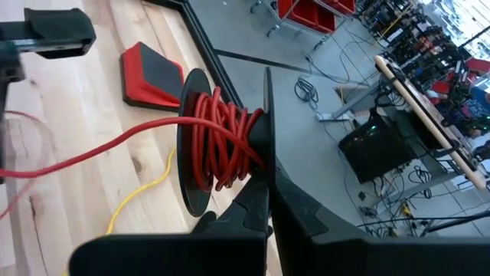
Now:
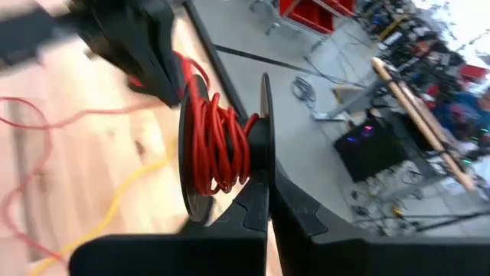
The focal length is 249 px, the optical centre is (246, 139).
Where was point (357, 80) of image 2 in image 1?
[361, 78]
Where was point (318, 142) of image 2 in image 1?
[322, 143]
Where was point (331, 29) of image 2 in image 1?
[332, 28]
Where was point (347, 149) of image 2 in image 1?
[351, 149]
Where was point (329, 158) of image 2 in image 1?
[334, 159]
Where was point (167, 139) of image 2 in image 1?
[166, 153]
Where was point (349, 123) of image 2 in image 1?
[353, 122]
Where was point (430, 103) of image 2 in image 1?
[436, 100]
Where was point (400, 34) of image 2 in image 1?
[401, 31]
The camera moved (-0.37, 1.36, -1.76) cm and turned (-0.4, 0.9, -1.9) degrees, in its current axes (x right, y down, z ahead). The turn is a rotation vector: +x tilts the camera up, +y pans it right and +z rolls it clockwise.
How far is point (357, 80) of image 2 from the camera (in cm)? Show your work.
Match in image 1: (361, 78)
Lens distortion: small
Corrected for the turn = (361, 78) rotated by (0.4, -0.9, 1.9) degrees = (358, 80)
Shift in x = 358 - 357 = 1 px, too small to triangulate
Depth: about 417.3 cm
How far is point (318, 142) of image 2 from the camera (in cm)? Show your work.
Match in image 1: (322, 143)
Lens distortion: small
Corrected for the turn = (322, 143) rotated by (0.4, -0.9, 1.9) degrees = (318, 144)
Shift in y = 144 - 142 = 2 px, too small to triangulate
Depth: about 237.2 cm
